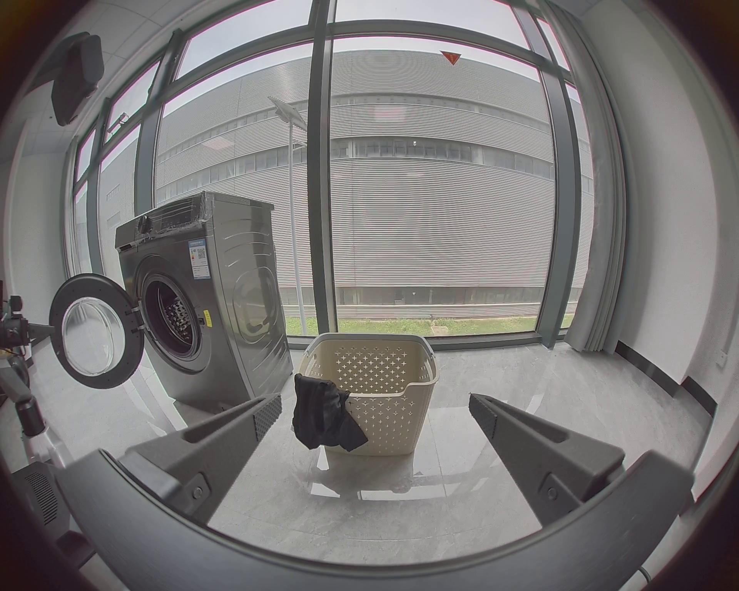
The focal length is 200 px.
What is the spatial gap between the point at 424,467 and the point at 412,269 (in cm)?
90.8

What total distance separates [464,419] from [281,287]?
115.8 centimetres

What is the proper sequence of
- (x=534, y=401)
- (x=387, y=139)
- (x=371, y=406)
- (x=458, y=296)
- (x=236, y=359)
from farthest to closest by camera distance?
(x=458, y=296) > (x=387, y=139) > (x=534, y=401) > (x=236, y=359) > (x=371, y=406)

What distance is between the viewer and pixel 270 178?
95.1 cm

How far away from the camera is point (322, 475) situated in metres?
0.493

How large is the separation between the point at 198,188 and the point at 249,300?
3.489ft

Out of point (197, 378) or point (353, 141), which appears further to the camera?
point (353, 141)

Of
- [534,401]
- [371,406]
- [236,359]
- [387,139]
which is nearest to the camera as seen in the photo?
[371,406]

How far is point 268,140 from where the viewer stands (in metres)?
0.885

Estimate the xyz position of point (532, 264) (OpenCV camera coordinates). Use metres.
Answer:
(1.044, -0.197, 1.050)

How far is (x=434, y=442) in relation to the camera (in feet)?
1.979

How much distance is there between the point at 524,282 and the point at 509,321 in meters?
0.277

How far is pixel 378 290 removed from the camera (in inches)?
44.73

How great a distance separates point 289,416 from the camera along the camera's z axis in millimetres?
720

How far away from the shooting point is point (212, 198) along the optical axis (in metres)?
0.428

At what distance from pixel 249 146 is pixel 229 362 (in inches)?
46.12

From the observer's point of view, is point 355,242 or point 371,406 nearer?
point 371,406

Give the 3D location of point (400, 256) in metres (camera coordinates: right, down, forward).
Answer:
(0.167, -0.209, 1.059)

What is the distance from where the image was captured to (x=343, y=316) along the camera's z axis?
1.196 m

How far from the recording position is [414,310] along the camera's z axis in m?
1.171

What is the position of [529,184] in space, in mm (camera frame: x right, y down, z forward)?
(952, -664, 896)

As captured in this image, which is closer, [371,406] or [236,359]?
[371,406]

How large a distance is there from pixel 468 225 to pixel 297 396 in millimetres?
1106
